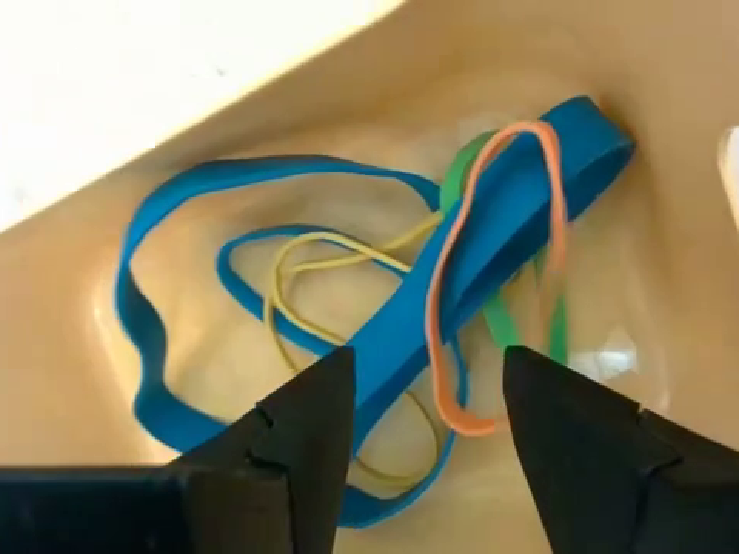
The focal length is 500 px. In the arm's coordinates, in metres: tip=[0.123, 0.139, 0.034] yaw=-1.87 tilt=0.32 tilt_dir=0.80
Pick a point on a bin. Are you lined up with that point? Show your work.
Bin: pixel (721, 76)
Going straight down, the gripper lands at: (438, 344)
Offset right in the picture: about 0.044 m
Offset up in the picture: about 0.054 m
Picture right, in the arm's axes = (cos(yaw), sin(yaw)) = (cos(-1.87), sin(-1.87)) = (-0.295, -0.956)
Picture up, in the arm's axes = (-sin(yaw), cos(yaw)) = (0.956, -0.295)
Move = offset right * picture right + offset up * picture up = 0.044 * (-0.295, -0.956) + 0.054 * (0.956, -0.295) = (0.039, -0.058) m
Target = tip + move = (0.123, 0.139) + (0.039, -0.058) = (0.162, 0.081) m
Length of the move = sqrt(0.039^2 + (-0.058)^2) = 0.070 m
Lined up (within 0.02 m)? 0.070 >= 0.02, so no
